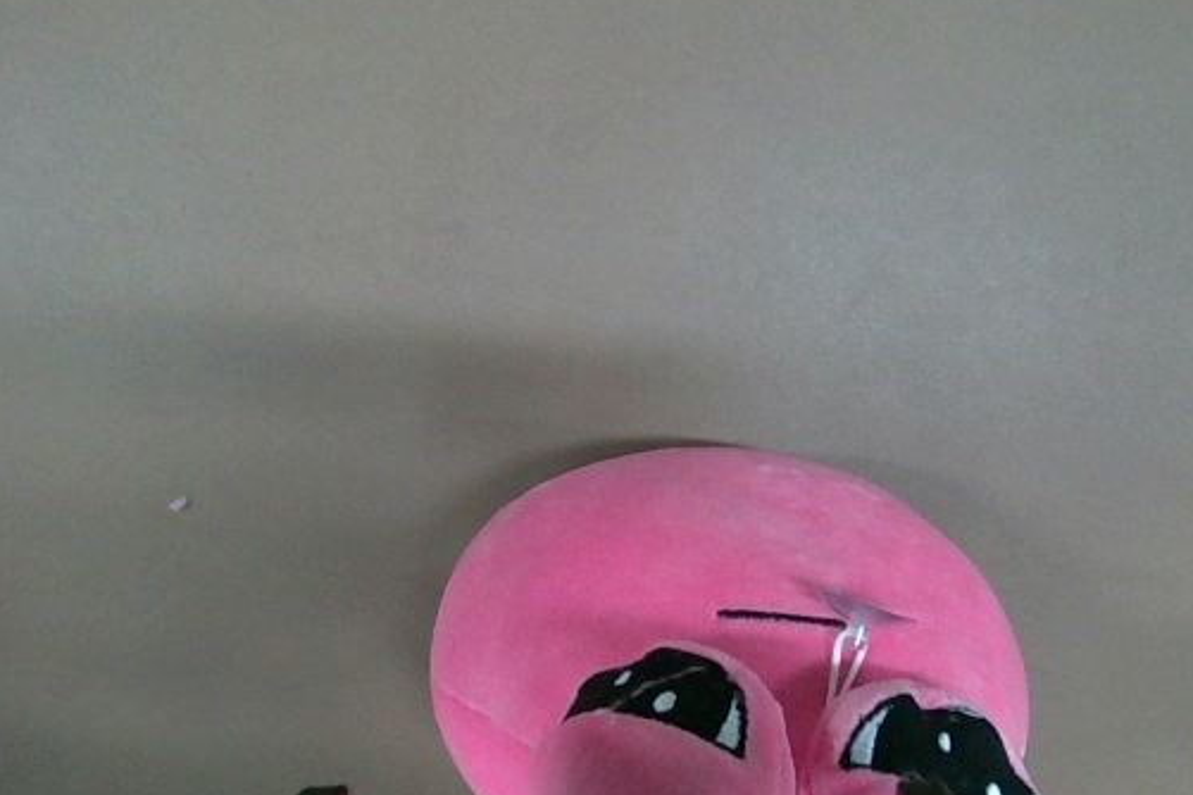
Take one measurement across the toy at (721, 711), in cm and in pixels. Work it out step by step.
Physical size: about 17.2 cm
Endpoints: (454, 763), (1018, 655)
Apparent size = sqrt((1018 - 454)^2 + (763 - 655)^2) = 574 px
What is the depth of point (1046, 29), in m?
0.323
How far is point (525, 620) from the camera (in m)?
0.250
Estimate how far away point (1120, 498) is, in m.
0.352
